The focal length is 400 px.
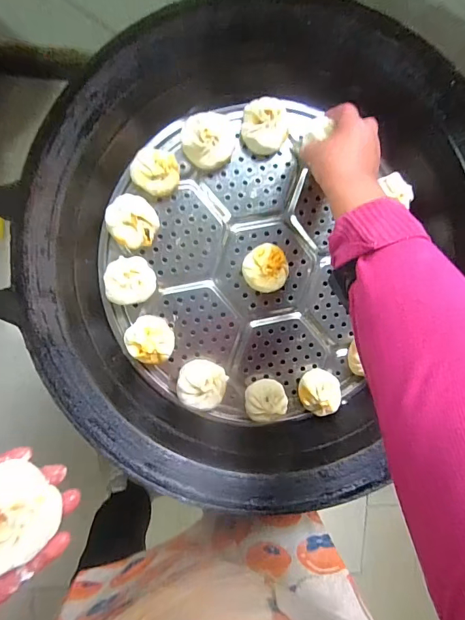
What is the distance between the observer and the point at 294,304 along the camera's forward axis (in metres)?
0.573

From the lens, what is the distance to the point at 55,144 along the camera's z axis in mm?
429

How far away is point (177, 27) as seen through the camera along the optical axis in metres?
0.428

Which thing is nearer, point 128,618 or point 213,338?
point 128,618

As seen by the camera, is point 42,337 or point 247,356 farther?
point 247,356

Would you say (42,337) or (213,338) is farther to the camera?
(213,338)

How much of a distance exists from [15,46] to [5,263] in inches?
32.45

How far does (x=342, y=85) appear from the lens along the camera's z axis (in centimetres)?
50.0

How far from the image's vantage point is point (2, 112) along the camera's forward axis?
1016 millimetres

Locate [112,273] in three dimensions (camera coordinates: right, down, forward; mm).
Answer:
(-151, -47, 507)

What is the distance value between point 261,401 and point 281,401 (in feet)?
0.102

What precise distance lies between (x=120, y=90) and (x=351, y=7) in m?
0.269

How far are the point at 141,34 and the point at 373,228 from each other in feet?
1.030

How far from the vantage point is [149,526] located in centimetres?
104.8

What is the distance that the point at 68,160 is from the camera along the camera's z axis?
44.0cm

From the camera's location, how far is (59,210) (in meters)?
0.449

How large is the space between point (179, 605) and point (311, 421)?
11.40 inches

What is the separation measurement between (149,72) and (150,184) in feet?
0.398

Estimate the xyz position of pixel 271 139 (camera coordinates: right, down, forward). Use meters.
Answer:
(0.051, -0.222, 0.522)

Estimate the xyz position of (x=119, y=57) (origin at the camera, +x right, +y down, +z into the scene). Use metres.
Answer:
(-0.119, -0.267, 0.423)

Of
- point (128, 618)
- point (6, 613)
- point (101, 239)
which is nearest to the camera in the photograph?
point (128, 618)

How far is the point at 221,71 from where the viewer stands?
0.473 metres

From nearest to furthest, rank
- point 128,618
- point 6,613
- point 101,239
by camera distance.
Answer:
point 128,618, point 101,239, point 6,613
